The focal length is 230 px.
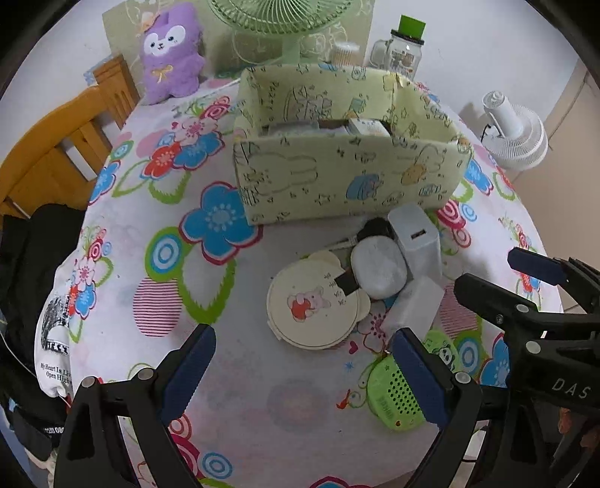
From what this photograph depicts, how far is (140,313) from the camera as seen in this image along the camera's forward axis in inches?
6.79

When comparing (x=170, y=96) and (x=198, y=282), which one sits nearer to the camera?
(x=198, y=282)

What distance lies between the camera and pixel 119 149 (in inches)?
10.28

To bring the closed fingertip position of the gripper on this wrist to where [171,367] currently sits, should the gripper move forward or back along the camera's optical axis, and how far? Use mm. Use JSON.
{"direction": "back", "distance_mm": 59}

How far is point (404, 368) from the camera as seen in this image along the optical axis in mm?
94

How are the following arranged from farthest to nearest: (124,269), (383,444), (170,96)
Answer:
(170,96) → (124,269) → (383,444)

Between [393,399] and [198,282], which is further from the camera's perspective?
[198,282]

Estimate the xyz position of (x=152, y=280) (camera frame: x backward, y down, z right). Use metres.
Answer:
(-0.186, 0.018, -0.144)

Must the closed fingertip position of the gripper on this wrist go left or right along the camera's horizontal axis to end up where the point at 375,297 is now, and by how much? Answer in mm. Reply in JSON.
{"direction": "right", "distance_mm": 60}

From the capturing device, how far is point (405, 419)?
0.469ft

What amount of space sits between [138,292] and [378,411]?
23.8 centimetres

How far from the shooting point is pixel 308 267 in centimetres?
19.0

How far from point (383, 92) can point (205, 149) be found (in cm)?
23.9

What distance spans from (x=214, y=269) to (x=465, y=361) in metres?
0.257

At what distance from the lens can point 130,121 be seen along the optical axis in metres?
0.296

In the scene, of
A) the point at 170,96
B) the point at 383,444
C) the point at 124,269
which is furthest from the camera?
the point at 170,96

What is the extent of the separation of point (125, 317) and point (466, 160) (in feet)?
1.124

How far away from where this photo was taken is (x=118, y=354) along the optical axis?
0.507ft

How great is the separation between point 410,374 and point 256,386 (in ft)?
0.394

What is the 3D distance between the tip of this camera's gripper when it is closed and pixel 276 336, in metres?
0.054

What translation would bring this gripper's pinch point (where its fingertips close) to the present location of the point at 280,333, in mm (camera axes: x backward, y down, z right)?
(-39, 20, -17)

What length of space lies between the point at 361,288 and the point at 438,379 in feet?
0.392

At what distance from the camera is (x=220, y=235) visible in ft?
0.678

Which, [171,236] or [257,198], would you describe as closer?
[257,198]

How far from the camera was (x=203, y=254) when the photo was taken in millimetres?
199

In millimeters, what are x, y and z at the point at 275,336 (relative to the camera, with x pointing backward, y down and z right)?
(-175, 59, -21)

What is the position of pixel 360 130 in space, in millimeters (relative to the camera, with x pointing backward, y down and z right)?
(-237, -157, 70)
